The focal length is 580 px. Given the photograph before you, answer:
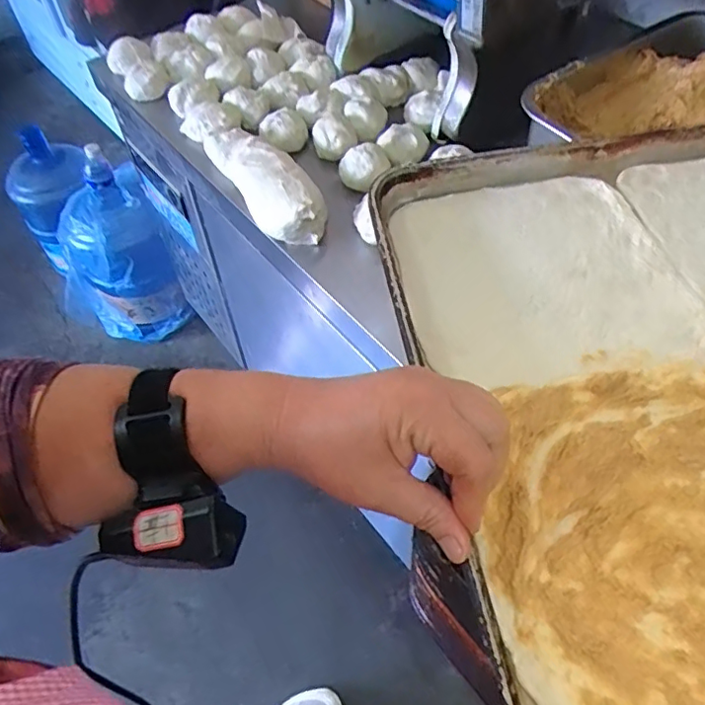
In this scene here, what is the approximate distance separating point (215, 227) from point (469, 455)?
0.896 metres

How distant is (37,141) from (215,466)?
137.5cm

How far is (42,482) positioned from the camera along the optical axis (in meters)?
0.292

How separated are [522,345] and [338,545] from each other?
101.1 centimetres

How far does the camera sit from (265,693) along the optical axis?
116.5 cm

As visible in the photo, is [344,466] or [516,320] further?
[516,320]

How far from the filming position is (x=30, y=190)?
145.5cm

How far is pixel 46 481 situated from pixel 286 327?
3.492 ft

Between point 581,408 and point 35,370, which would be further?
point 581,408

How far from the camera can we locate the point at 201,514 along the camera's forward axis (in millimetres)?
285

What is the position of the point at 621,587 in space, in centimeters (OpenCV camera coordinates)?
(13.7, 11.9, 29.6)

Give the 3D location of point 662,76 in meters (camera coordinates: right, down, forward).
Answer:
(0.381, -0.340, 0.715)

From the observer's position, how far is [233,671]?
119.3cm

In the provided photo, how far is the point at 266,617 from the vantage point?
4.069 ft

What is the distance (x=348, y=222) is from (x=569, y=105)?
305 mm

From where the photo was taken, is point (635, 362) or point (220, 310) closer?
point (635, 362)

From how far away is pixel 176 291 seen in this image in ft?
4.889

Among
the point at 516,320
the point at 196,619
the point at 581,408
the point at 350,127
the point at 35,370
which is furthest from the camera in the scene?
the point at 196,619

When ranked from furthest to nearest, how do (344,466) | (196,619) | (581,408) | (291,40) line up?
(196,619), (291,40), (581,408), (344,466)

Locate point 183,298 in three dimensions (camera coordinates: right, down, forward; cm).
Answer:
(-43.7, -13.9, 149.8)

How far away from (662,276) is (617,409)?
122 mm

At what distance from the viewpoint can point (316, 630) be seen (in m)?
1.227

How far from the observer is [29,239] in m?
1.619
